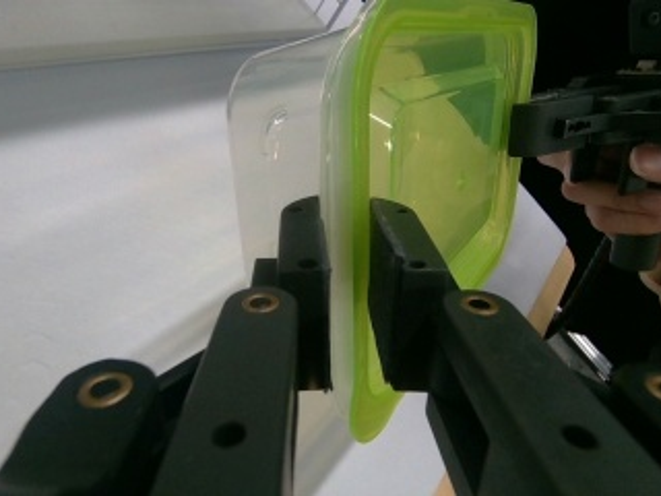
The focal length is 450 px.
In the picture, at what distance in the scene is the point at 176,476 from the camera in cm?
4.5

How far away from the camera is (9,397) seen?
15.2 cm

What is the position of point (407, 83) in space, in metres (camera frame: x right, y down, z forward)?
(0.028, -0.060, 0.165)

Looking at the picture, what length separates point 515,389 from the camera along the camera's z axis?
0.057 metres

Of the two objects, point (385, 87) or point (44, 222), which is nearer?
point (385, 87)

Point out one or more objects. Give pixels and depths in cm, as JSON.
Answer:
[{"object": "container", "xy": [424, 135], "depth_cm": 17.9}]

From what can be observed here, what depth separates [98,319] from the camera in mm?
181

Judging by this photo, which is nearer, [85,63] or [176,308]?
[176,308]

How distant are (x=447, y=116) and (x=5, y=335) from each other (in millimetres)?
190

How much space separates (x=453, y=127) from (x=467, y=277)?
0.243 feet

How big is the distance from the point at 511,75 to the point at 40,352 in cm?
22.6

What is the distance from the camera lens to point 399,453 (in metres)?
0.231

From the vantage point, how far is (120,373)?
0.059 meters

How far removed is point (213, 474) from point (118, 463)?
0.43 inches

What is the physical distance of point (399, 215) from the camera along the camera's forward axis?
4.08 inches

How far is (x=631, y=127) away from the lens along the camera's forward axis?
20.4 cm

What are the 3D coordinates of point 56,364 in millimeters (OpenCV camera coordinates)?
(-104, 44, 165)

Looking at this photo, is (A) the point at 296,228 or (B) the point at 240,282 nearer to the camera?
(A) the point at 296,228
